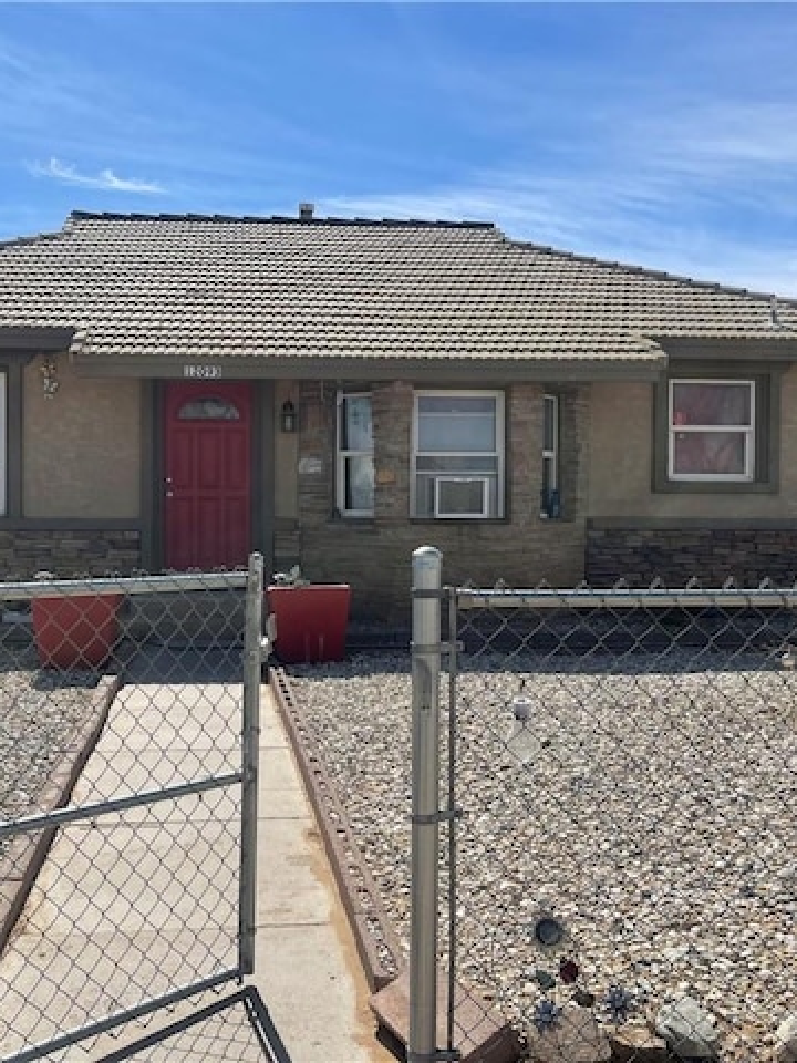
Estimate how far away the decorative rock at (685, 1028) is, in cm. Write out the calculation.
Opposite edges: (653, 1028), (717, 1029)
True span ≈ 19.6 cm
Span in pixels = √((717 − 653)² + (1029 − 1028)²) = 64 px
Focal length ≈ 1090 px
Depth = focal length × true span ÷ span in pixels = 1090 × 19.6 ÷ 64 = 333.8 cm
